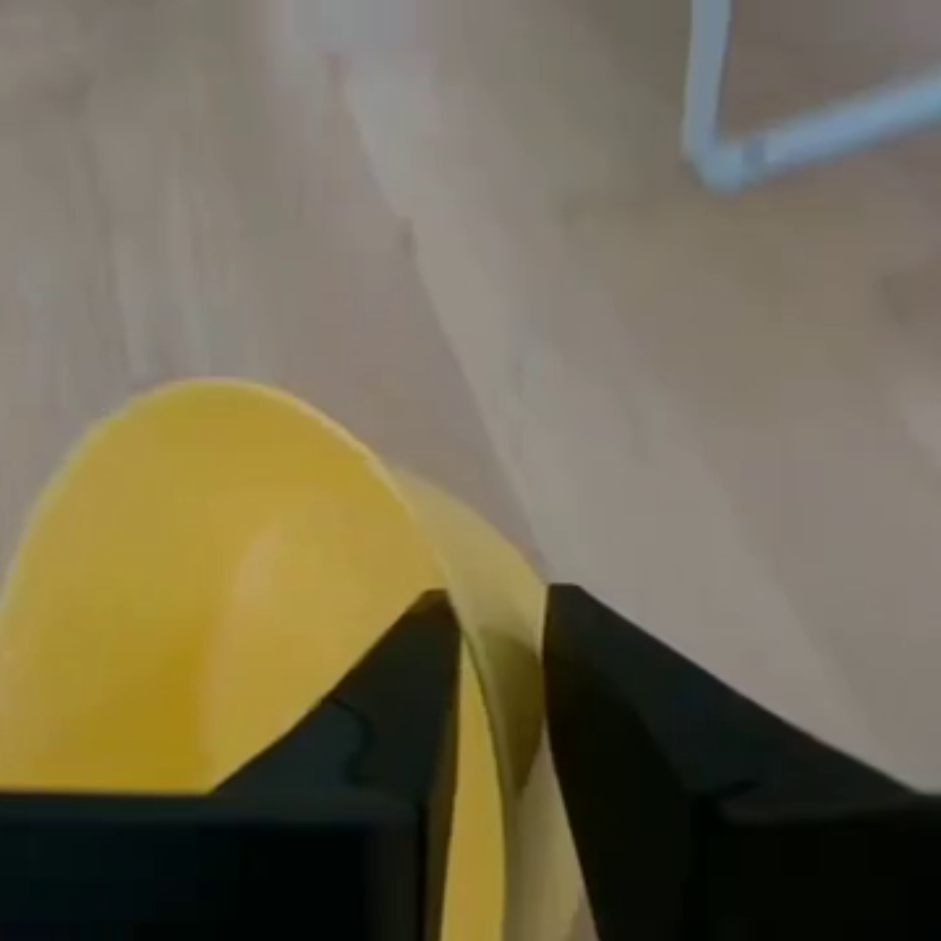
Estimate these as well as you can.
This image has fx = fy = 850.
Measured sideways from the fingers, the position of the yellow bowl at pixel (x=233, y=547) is 1.7 inches to the left.
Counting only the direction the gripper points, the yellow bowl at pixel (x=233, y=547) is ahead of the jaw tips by 1.9 inches.
